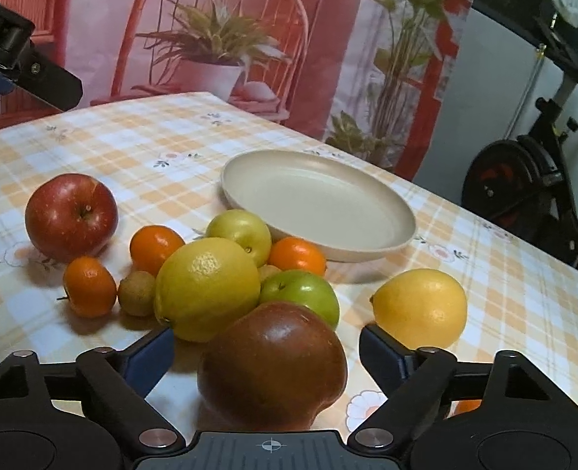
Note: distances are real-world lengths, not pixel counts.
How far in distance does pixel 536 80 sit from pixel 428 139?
0.90 meters

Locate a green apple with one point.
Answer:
(301, 297)

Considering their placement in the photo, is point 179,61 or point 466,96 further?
point 466,96

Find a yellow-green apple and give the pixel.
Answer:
[241, 233]

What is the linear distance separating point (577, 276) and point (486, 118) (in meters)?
1.27

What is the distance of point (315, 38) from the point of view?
2.584ft

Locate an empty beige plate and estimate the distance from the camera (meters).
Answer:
[319, 205], 0.377 meters

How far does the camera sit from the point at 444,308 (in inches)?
8.14

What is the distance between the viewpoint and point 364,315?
259 millimetres

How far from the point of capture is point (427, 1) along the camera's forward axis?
815 mm

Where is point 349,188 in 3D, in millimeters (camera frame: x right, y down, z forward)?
(71, -54, 425)

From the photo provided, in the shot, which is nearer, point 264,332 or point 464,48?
point 264,332

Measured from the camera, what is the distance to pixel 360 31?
81.5 centimetres

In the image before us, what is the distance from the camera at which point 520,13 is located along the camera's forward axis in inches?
51.19

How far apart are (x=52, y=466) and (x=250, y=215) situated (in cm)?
22.1

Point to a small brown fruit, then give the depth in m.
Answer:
(136, 293), 0.196 m

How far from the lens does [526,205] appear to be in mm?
1155

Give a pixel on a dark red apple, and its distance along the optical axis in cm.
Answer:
[274, 365], 11.7 cm

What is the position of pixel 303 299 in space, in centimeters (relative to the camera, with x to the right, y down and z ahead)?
(0.8, 3.5, 19.8)

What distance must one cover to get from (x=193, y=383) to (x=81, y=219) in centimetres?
12.4

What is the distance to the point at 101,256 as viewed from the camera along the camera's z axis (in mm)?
242

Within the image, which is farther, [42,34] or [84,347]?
[42,34]
